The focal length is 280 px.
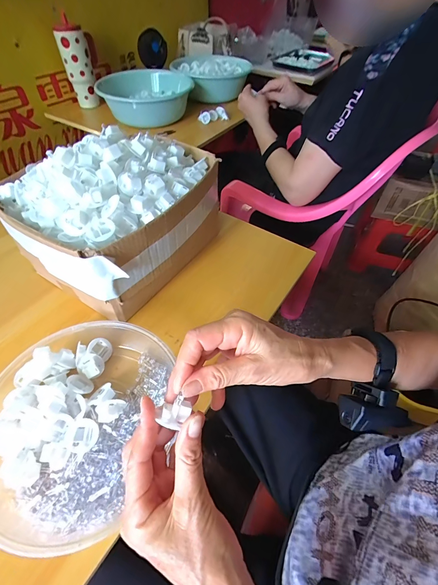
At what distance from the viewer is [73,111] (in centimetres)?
99.2

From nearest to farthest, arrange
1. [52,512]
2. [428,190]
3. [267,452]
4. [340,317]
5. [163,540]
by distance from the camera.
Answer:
[163,540] → [52,512] → [267,452] → [428,190] → [340,317]

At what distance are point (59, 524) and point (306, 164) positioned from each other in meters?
0.69

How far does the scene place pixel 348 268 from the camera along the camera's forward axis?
1.17 meters

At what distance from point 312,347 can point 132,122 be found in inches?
36.80

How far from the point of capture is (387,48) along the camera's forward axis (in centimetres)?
43.9

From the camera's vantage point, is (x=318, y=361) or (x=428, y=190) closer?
(x=318, y=361)

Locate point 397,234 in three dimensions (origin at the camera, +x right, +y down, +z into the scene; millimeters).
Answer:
(656, -214, 1027)

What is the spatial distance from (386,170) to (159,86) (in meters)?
0.80

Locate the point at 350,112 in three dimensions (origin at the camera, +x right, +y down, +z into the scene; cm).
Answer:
(23.9, -32.5, 50.7)

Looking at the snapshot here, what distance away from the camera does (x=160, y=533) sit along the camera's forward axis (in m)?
0.19

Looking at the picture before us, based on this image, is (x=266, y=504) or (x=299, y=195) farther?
(x=299, y=195)

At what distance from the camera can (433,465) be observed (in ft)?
0.71

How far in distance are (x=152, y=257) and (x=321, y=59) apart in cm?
148.4

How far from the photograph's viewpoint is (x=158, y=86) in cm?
91.9

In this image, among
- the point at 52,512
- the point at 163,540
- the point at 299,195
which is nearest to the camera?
the point at 163,540

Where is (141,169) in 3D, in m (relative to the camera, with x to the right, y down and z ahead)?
(-0.105, -0.166, 0.376)

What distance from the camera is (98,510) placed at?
27.3 centimetres

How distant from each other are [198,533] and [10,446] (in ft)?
0.81

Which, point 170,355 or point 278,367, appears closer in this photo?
point 278,367

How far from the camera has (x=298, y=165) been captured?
62.4cm

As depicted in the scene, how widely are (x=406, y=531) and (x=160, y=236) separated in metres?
0.38

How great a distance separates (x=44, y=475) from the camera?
0.980 feet
